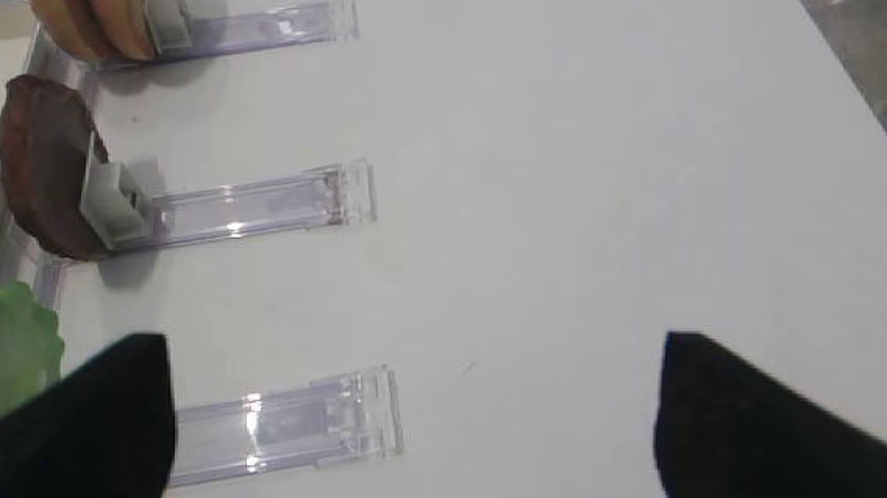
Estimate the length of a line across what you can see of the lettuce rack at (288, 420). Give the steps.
Real span ≈ 3.5 cm
Opposite edges: (276, 392), (289, 469)
Span in pixels = sqrt((289 - 276)^2 + (469 - 392)^2) = 78 px
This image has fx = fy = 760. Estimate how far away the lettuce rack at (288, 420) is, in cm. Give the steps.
Depth = focal length * real span / span in pixels = 760 * 3.5 / 78 = 34.1 cm
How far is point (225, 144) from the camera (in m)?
0.44
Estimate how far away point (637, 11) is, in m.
0.47
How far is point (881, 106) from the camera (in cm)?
146.2
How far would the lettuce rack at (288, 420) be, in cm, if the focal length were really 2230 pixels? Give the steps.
Depth = focal length * real span / span in pixels = 2230 * 3.5 / 78 = 100.1 cm
